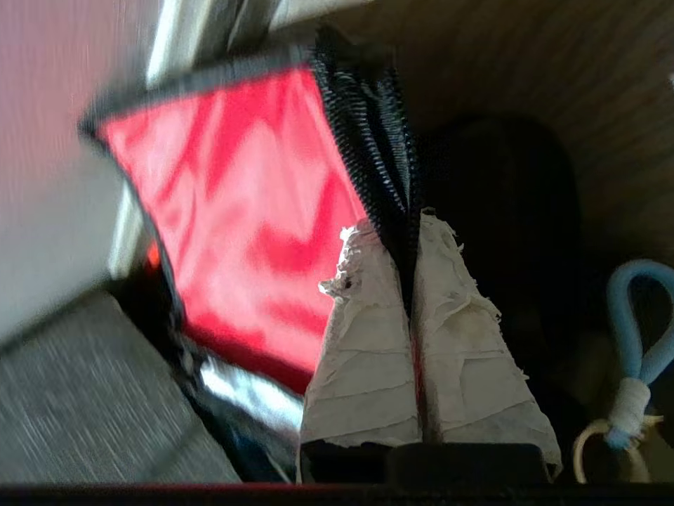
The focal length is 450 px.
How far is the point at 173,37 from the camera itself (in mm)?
291

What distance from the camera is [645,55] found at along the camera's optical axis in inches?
7.22

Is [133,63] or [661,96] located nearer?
[661,96]

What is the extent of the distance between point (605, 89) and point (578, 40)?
0.026 metres

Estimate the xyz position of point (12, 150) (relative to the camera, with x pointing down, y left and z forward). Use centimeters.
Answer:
(-6.6, 20.9, 29.9)

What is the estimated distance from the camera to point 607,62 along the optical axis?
19.3cm

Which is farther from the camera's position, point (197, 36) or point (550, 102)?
point (197, 36)

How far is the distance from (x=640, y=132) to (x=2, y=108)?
0.334 metres

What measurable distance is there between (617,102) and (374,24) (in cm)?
13.2

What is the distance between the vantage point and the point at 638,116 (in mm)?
199

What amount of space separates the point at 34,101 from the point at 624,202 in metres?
0.335

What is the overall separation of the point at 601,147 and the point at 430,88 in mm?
95

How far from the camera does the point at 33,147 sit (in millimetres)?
311

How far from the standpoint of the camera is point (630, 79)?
19.2cm

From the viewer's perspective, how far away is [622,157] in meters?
0.213

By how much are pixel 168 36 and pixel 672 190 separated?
302 mm

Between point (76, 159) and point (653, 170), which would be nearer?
point (653, 170)

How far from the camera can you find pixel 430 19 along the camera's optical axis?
22.9 centimetres

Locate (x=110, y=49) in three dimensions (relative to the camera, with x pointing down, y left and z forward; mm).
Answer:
(-120, 134, 271)

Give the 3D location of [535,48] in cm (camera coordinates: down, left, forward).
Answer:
(-9.6, -9.3, 20.8)

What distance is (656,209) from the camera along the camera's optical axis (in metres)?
0.218
